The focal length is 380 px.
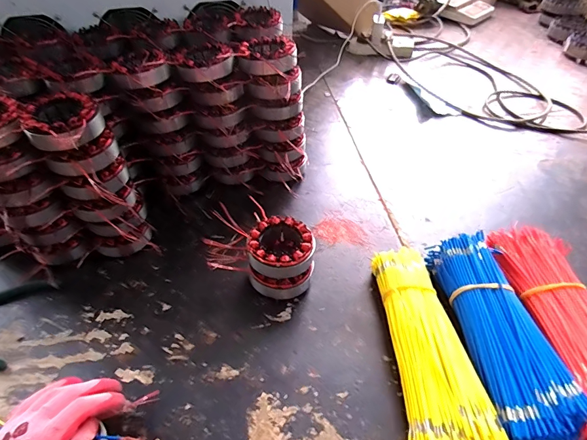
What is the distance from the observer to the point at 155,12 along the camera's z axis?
651mm

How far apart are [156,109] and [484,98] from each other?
74.3 centimetres

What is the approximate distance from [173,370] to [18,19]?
0.65m

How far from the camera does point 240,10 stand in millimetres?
679

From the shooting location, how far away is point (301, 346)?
1.530ft

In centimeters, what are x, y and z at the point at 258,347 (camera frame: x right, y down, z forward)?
(-4.4, 15.7, 46.4)

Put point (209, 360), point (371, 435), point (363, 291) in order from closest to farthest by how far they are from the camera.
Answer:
point (371, 435)
point (209, 360)
point (363, 291)

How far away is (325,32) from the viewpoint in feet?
3.77

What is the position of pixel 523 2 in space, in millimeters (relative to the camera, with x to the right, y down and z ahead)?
(754, -719, 1323)

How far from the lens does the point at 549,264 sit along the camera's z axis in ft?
1.68

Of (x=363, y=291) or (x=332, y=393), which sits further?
(x=363, y=291)

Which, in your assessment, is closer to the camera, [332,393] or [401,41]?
[332,393]

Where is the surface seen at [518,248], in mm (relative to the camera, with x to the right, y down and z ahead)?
(297, 38, 534)

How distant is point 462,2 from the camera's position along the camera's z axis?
124.0cm

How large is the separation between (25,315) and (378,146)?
2.174 ft

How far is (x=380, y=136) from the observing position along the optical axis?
79.3 cm

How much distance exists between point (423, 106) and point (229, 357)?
0.70 meters

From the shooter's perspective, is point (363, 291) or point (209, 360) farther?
point (363, 291)

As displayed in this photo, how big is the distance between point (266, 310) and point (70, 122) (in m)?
0.33

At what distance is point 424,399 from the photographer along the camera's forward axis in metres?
0.39

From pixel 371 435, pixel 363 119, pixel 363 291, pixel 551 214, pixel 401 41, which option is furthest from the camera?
pixel 401 41

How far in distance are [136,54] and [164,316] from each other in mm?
400

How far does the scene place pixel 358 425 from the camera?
0.40 m
